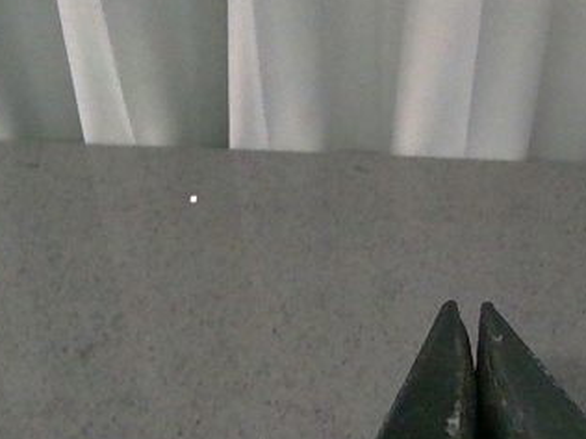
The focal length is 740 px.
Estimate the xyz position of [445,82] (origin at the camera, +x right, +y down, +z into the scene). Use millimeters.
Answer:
(128, -115, 603)

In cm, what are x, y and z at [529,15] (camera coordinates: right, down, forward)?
(18.7, -16.2, 56.1)

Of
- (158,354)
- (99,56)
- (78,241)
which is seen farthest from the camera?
(99,56)

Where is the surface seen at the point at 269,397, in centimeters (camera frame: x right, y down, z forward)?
(-1.2, 10.2, 43.9)

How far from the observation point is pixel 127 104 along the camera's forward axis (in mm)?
653

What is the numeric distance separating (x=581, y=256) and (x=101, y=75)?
41.8 centimetres

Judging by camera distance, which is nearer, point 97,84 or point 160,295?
point 160,295

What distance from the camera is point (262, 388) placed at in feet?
1.459

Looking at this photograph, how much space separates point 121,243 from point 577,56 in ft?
1.316

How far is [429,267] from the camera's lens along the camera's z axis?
0.529 m

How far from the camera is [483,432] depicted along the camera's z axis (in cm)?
8.4

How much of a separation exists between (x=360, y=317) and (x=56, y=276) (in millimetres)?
216

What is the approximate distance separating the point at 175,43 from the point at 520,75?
0.296 m

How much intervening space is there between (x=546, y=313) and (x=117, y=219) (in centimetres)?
33.2

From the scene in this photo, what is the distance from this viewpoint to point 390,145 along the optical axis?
0.677m

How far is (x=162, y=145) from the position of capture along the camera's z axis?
0.698m

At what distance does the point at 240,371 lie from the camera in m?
0.457

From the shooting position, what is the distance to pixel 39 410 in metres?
0.440

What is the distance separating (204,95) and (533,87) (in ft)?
0.963

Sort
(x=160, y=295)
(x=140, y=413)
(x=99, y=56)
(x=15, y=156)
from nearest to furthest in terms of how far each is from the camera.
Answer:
(x=140, y=413) → (x=160, y=295) → (x=99, y=56) → (x=15, y=156)

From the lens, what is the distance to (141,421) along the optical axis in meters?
0.429

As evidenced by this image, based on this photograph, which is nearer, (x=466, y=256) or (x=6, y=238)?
(x=466, y=256)

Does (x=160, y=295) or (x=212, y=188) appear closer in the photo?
(x=160, y=295)
